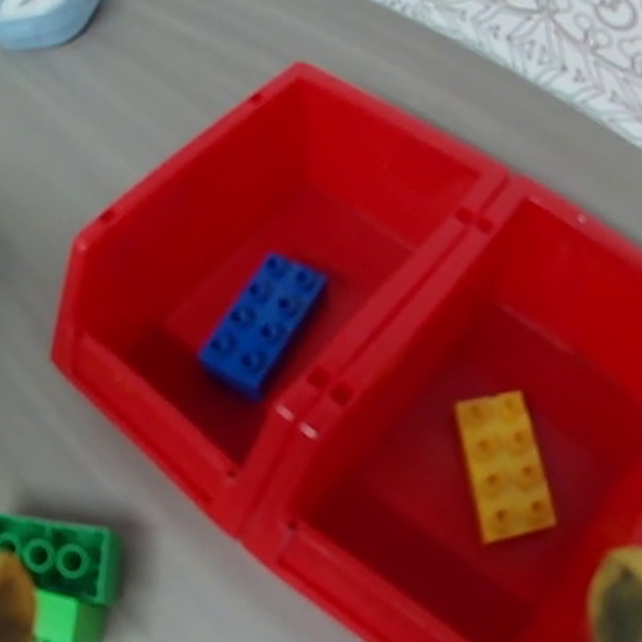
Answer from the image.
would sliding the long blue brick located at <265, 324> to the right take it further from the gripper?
no
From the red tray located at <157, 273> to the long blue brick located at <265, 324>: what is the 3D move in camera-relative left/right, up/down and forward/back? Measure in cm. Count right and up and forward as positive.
5.2, -2.3, -0.8
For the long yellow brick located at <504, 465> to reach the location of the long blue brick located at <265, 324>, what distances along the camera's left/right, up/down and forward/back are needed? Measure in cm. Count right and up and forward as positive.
-10.2, 5.9, 3.0
